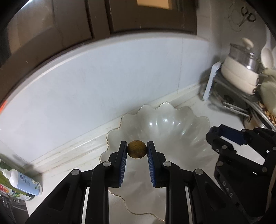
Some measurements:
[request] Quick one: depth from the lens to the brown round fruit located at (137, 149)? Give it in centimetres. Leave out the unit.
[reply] 11.2
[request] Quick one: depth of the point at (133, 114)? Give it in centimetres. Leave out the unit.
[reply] 30.5
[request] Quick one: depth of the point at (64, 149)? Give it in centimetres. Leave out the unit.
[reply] 24.5
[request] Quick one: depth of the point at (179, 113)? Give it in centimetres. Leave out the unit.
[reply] 28.4
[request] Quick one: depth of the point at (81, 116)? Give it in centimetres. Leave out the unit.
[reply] 22.2
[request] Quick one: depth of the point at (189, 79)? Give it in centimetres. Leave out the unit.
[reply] 34.7
